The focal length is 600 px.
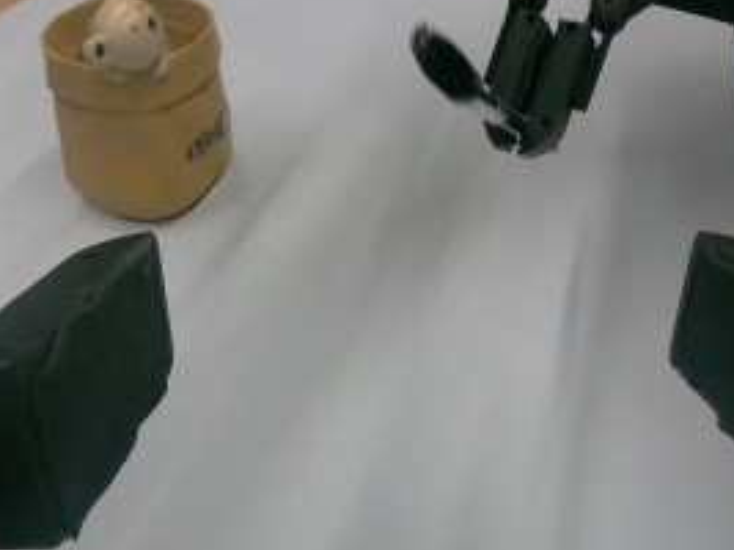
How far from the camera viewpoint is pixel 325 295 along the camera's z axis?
0.271m

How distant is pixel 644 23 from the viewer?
1.572ft

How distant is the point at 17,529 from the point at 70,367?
0.74 inches

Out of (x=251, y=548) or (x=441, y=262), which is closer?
(x=251, y=548)

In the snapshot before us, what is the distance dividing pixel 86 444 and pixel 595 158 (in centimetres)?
34.0

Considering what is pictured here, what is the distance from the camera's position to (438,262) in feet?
0.947

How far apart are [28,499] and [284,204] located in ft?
0.824

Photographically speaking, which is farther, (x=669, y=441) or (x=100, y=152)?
(x=100, y=152)

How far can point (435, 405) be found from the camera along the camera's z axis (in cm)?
23.6

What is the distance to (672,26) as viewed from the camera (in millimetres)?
479

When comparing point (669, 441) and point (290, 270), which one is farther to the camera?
point (290, 270)

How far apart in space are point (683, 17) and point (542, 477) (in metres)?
0.445

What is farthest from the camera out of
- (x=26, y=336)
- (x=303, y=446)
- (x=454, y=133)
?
(x=454, y=133)

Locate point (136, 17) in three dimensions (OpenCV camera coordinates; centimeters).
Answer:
(-8.5, -9.5, 22.4)

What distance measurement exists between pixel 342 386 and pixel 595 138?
235 millimetres

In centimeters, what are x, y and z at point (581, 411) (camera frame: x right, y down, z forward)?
(8.6, 5.5, 23.7)

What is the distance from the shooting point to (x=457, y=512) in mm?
207

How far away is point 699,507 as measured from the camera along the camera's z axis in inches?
8.36

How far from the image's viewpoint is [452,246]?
0.297m

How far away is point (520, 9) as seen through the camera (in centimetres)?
18.7

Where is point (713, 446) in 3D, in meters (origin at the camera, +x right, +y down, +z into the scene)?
(0.136, 0.068, 0.229)

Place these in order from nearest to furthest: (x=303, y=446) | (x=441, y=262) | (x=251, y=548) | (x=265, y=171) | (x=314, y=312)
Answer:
(x=251, y=548)
(x=303, y=446)
(x=314, y=312)
(x=441, y=262)
(x=265, y=171)

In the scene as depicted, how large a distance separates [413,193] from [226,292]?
0.115 meters
